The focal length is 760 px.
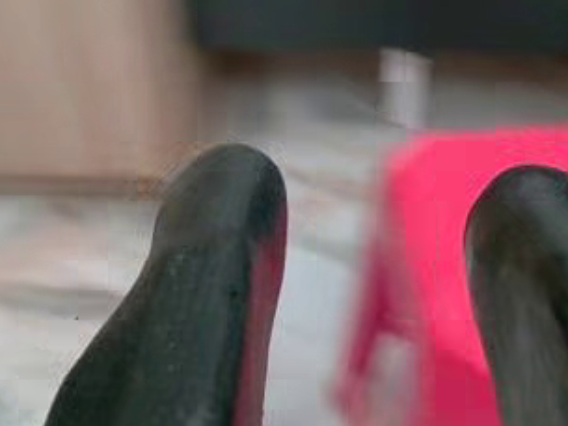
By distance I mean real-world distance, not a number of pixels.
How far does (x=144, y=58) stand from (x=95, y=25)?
0.077 metres

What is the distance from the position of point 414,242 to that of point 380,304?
0.686 feet

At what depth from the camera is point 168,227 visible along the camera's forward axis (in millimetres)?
85

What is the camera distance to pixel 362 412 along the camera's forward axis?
91.1 centimetres

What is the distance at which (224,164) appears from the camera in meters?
0.099

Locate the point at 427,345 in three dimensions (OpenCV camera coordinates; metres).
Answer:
(0.100, 0.092, 0.530)

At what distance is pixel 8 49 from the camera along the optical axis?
1051 millimetres

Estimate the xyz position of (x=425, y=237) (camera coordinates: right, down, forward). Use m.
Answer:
(0.112, 0.018, 0.598)

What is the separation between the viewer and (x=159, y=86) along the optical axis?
1.096 m

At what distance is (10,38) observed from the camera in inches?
40.90

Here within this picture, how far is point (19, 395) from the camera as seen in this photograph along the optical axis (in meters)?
1.026

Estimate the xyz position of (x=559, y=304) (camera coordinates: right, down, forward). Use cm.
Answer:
(2.7, 0.9, 7.3)

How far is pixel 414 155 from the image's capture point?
67.7 centimetres

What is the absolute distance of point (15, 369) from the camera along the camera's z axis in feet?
3.459
